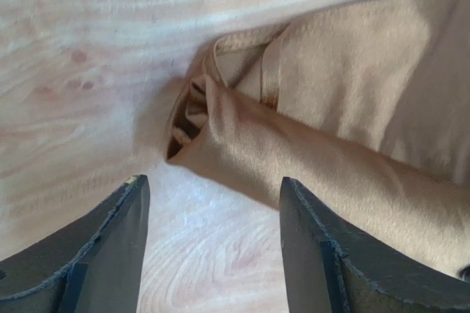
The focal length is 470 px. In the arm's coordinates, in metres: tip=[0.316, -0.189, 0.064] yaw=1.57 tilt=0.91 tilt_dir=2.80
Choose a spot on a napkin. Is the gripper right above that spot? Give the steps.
Napkin: at (389, 105)
Where the gripper would land: (163, 171)
Offset right in the picture ≈ 0.122 m
Offset up in the picture ≈ 0.030 m
Picture right, in the arm's axes = (cos(yaw), sin(yaw)) = (cos(1.57), sin(1.57)) = (0.001, 1.000)
Picture up, in the arm's axes = (-sin(yaw), cos(yaw)) = (-1.000, 0.001)
Move = offset right * picture right + offset up * picture up = 0.122 * (0.001, 1.000) + 0.030 * (-1.000, 0.001) = (-0.030, 0.122) m
New position = tip + move = (0.316, -0.189) + (-0.030, 0.122) = (0.286, -0.067) m
Length of the move = sqrt((-0.030)^2 + 0.122^2) = 0.126 m
Lined up (within 0.02 m)? 0.126 >= 0.02, so no
